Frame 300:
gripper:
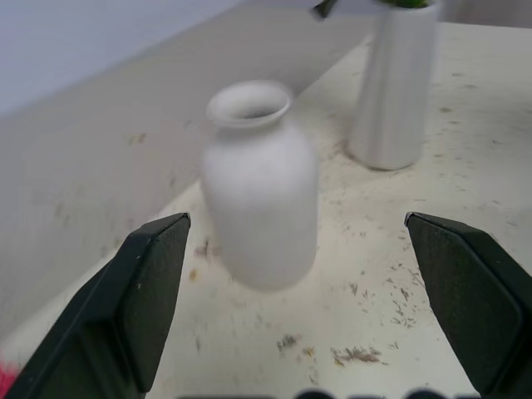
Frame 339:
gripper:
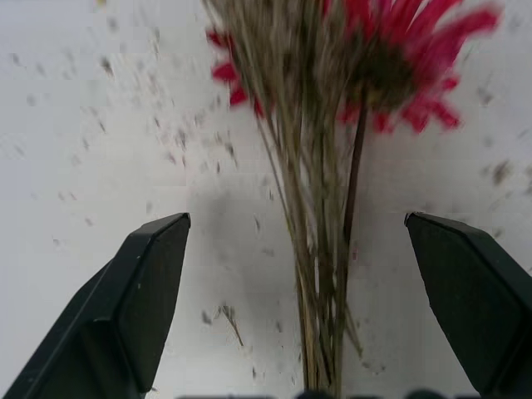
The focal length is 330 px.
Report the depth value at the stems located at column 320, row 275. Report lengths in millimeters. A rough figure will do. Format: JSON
{"answer_mm": 108}
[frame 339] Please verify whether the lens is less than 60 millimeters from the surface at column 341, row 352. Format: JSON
{"answer": false}
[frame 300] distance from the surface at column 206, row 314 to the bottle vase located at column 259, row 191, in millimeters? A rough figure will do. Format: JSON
{"answer_mm": 107}
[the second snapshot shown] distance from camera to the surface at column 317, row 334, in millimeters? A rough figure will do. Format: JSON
{"answer_mm": 106}
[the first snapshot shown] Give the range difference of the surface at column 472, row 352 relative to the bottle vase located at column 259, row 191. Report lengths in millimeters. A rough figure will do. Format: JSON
{"answer_mm": -104}
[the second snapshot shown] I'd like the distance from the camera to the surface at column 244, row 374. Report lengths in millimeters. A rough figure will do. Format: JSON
{"answer_mm": 107}
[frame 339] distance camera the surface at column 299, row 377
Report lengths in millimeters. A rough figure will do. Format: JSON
{"answer_mm": 105}
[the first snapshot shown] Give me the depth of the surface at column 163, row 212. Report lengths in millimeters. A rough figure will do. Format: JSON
{"answer_mm": 309}
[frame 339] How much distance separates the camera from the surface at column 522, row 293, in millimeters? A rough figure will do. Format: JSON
{"answer_mm": 61}
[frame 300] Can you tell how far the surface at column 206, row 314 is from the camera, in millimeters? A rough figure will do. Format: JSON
{"answer_mm": 229}
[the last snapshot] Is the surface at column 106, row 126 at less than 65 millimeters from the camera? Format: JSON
{"answer": false}
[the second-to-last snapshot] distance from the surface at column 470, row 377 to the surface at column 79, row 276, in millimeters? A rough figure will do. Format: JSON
{"answer_mm": 276}
